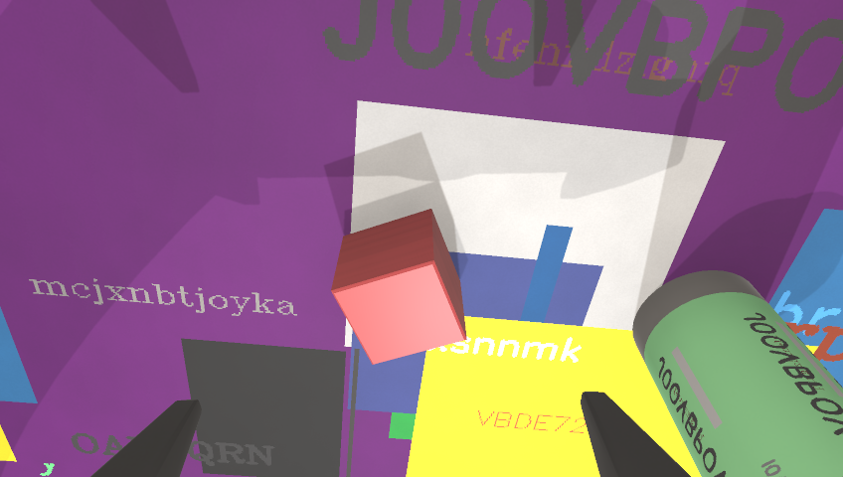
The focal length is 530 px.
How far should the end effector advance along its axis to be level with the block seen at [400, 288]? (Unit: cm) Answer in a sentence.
The block seen at [400, 288] lies ahead of the gripper tips, along the gripper axis, by 4.1 cm.
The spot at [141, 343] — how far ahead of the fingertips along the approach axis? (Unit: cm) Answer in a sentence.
In the pointing direction, the distance still to close between the jaws and the spot at [141, 343] is 7.9 cm.
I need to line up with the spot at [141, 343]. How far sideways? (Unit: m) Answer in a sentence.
To be in line with the spot at [141, 343], the fingertips should slide 0.118 m to the left.
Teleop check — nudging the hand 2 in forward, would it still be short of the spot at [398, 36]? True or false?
True
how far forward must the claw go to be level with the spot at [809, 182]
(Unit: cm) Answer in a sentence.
The gripper's remaining advance to be level with the spot at [809, 182] is 7.8 cm.
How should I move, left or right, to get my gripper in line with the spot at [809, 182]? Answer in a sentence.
Compared with the jaws, the spot at [809, 182] is off to the right.
